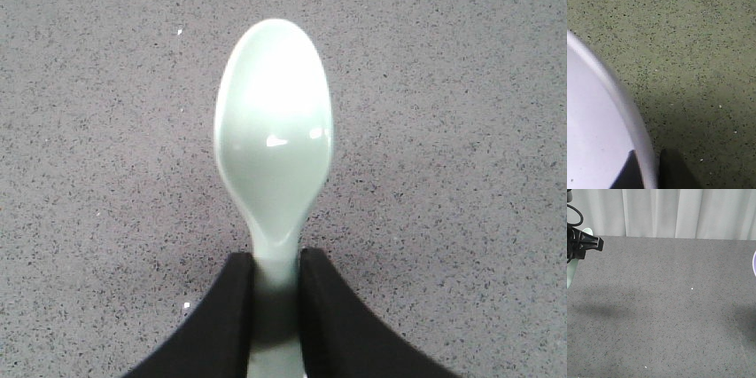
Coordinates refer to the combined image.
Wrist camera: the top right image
Q1. distance from camera to the point at <682, 104> (cm)? Roughly is fine.
A1. Along the camera's viewing axis, the point at <682, 104> is 40 centimeters out.

Q2. distance from camera to the point at <635, 137> (cm)? Roughly is fine.
A2. Along the camera's viewing axis, the point at <635, 137> is 11 centimeters out.

Q3. distance from camera to the point at <691, 101> (cm)? Roughly is fine.
A3. Along the camera's viewing axis, the point at <691, 101> is 40 centimeters out.

Q4. distance from camera to the point at <683, 187> (cm)? Roughly is fine.
A4. Along the camera's viewing axis, the point at <683, 187> is 9 centimeters out.

Q5. distance from camera to the point at <652, 151> (cm)? Roughly is fine.
A5. Along the camera's viewing axis, the point at <652, 151> is 11 centimeters out.

